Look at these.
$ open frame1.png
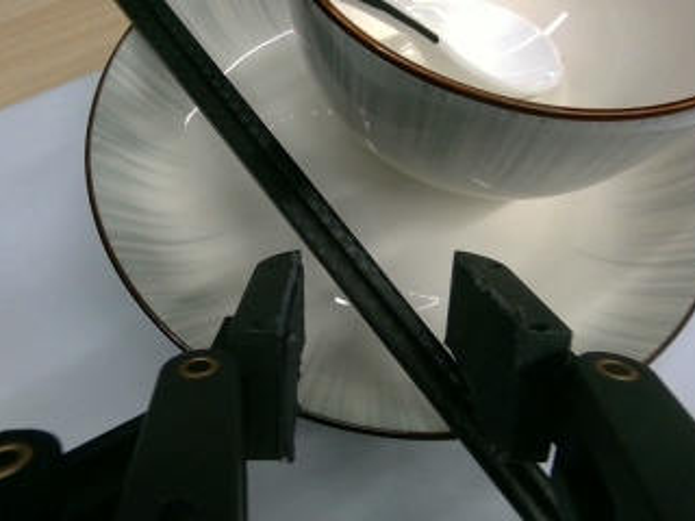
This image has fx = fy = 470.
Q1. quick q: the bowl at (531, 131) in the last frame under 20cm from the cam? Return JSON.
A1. {"answer": true}

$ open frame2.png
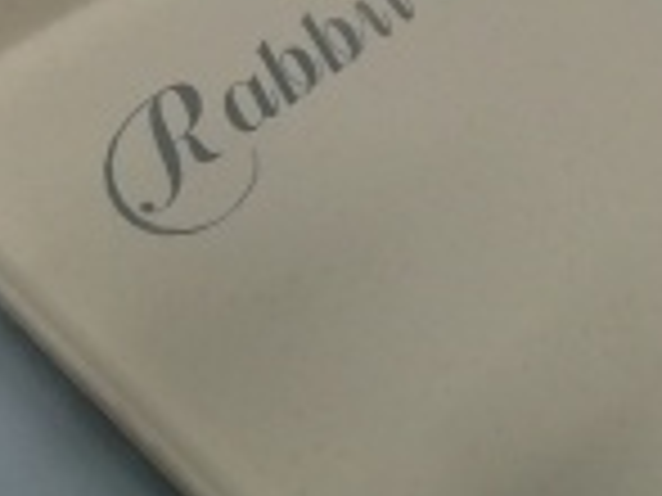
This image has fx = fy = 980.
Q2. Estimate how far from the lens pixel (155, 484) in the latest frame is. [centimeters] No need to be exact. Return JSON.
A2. {"answer_cm": 16}

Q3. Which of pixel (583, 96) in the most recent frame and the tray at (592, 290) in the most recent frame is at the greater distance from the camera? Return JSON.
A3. {"answer": "pixel (583, 96) in the most recent frame"}

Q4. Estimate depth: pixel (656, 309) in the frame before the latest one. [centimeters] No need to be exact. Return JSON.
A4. {"answer_cm": 12}

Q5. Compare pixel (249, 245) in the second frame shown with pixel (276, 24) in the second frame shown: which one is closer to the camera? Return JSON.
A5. {"answer": "pixel (249, 245) in the second frame shown"}

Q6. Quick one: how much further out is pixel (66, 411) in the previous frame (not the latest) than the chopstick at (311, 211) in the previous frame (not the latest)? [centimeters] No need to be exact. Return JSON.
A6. {"answer_cm": 3}

